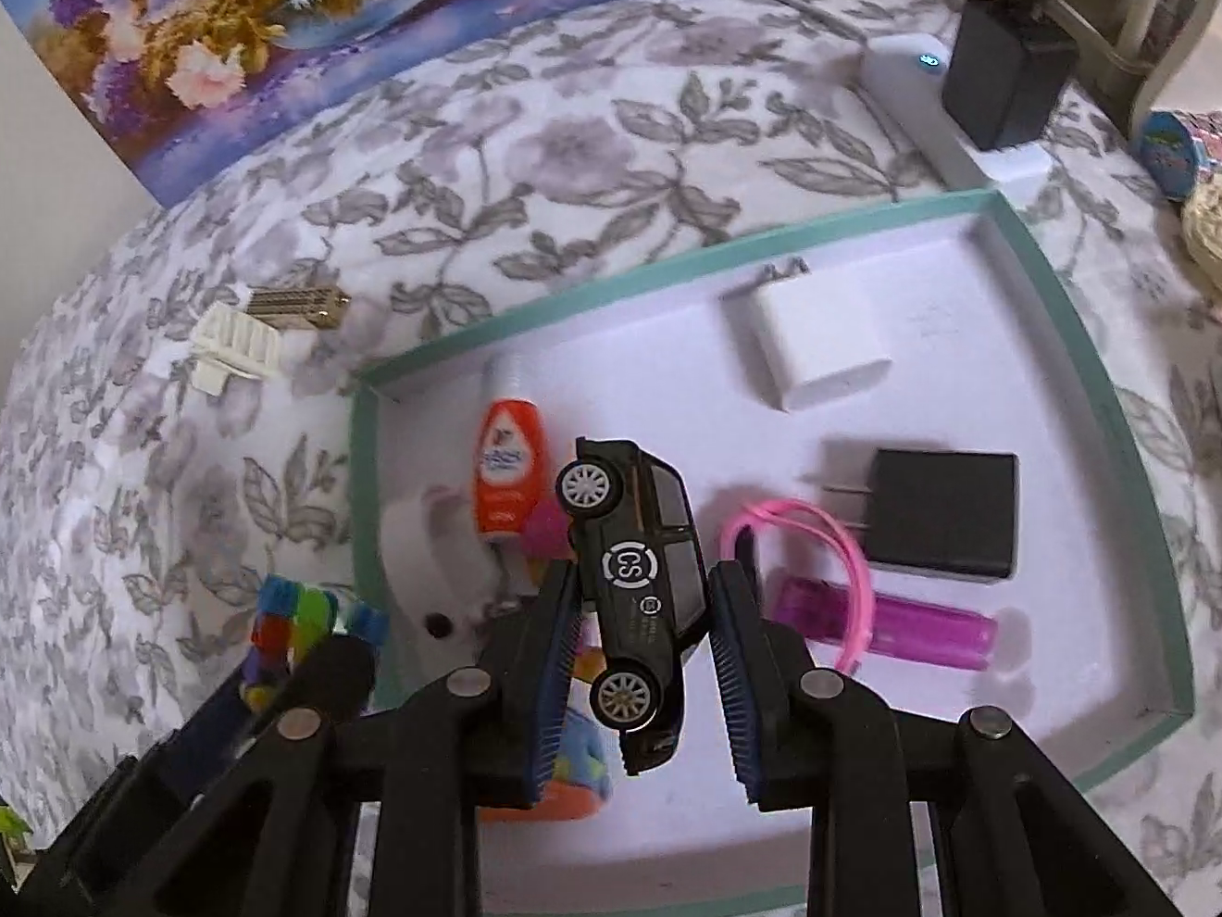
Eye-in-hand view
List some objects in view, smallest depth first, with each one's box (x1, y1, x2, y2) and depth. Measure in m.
1. pink hair tie: [719, 498, 876, 675]; 0.152 m
2. black power adapter: [863, 448, 1018, 582]; 0.158 m
3. purple tube: [767, 575, 997, 672]; 0.163 m
4. white power adapter: [751, 258, 892, 412]; 0.188 m
5. red glue bottle: [473, 354, 552, 542]; 0.201 m
6. white power strip: [861, 33, 1053, 190]; 0.224 m

